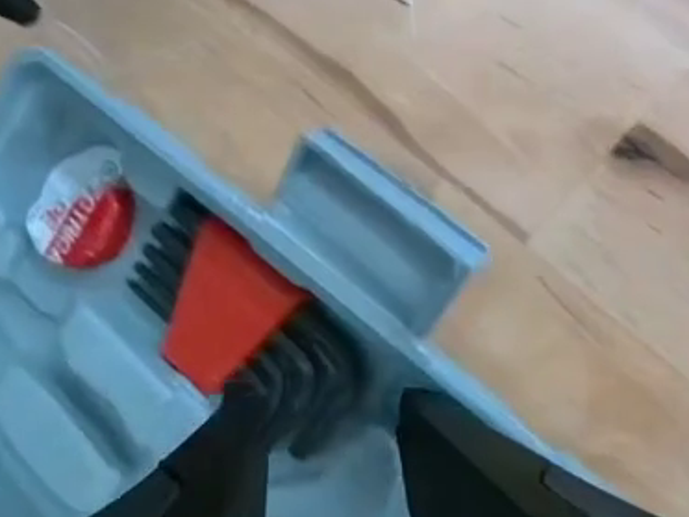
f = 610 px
How far is the hex keys at <300, 377> from the end effector fingertips?
Answer: 2.1cm
